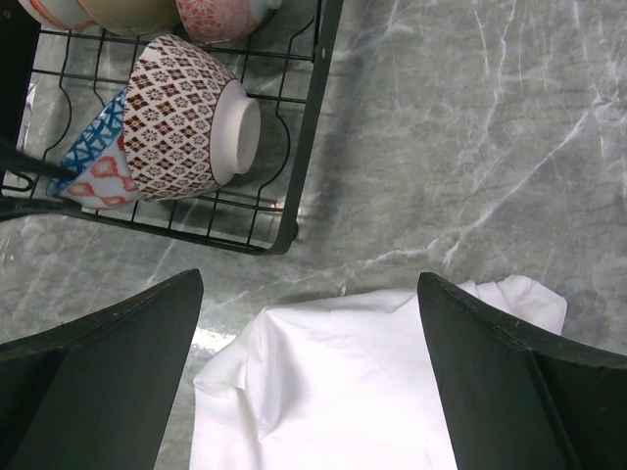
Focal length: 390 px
Are my fingertips within 50 centimeters of the rack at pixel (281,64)?
Yes
How big is the gap between the gripper tips and the brown-patterned bowl at pixel (192,122)? (in centimetres) Number only.
14.3
I need the approach-axis distance from the fingertips to the white cloth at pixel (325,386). (in centimetres) Number only.
2.1
